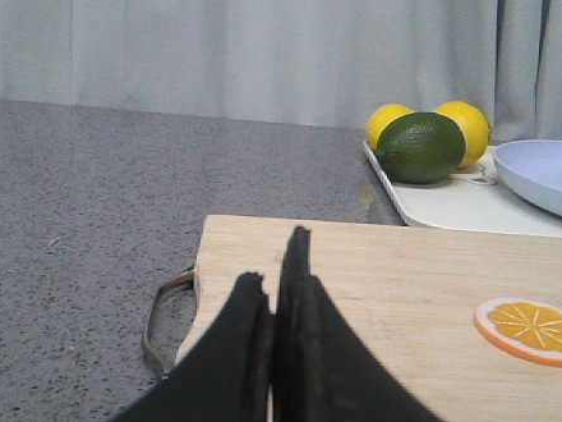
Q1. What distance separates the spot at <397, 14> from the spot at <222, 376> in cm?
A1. about 73.0 centimeters

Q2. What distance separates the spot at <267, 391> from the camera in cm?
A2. about 9.8 centimeters

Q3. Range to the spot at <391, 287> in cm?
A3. about 35.0 centimeters

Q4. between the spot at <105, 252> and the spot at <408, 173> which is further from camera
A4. the spot at <408, 173>

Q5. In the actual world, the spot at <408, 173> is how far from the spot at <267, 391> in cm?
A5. about 48.3 centimeters

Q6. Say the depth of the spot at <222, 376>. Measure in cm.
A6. about 8.2 centimeters

